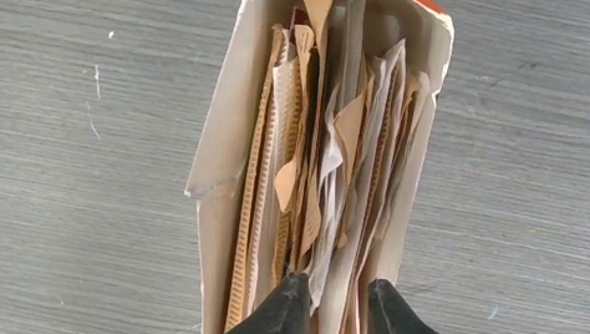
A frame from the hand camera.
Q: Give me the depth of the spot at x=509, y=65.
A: 269 mm
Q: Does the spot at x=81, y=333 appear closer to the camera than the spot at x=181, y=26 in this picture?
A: No
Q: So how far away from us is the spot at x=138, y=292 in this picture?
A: 319 mm
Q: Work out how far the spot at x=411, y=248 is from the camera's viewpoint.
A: 294 mm
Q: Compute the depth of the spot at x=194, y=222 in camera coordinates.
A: 305 mm
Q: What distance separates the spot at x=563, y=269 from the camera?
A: 288 mm
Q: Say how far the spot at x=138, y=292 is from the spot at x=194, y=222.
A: 57 mm
